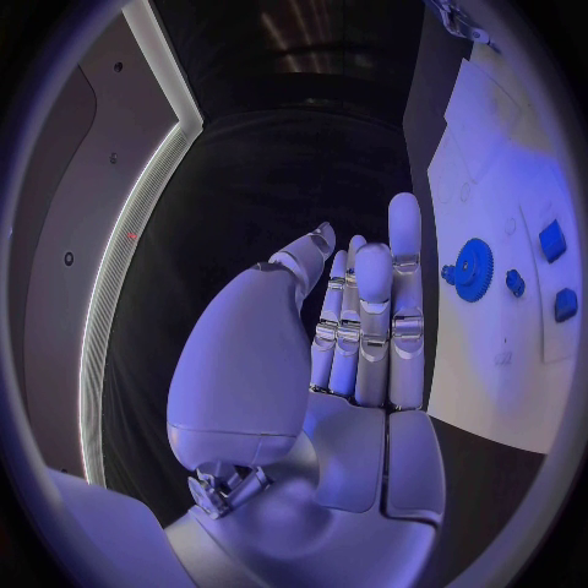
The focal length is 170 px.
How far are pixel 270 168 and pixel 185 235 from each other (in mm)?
564

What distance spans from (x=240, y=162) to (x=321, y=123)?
1.783 ft

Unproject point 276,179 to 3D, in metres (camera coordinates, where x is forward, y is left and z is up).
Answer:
(0.774, 0.103, 0.474)

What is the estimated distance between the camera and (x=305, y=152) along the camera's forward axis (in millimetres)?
788

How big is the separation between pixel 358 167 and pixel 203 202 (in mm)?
867

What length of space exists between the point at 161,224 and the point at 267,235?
86.1cm

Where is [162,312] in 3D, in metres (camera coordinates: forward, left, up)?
(0.733, 0.724, -0.074)

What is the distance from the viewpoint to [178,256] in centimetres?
79.1

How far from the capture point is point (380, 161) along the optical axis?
69.9 centimetres

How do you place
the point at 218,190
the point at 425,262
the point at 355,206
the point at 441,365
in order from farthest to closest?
the point at 218,190, the point at 355,206, the point at 425,262, the point at 441,365

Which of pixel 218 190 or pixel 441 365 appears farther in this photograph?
pixel 218 190

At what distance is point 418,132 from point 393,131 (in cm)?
70.4

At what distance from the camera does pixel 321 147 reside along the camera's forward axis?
0.78 m

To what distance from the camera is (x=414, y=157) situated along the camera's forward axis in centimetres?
32.0

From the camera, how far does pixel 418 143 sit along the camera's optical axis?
11.58 inches

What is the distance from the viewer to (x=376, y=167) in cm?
69.3

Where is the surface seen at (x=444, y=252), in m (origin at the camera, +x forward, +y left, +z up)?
(0.206, -0.239, 0.056)

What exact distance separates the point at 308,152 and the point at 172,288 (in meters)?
0.94

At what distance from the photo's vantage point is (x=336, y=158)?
0.74m

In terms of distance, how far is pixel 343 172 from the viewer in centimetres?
71.6

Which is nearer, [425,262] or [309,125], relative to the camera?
[425,262]

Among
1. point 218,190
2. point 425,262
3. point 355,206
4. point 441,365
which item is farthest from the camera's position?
point 218,190
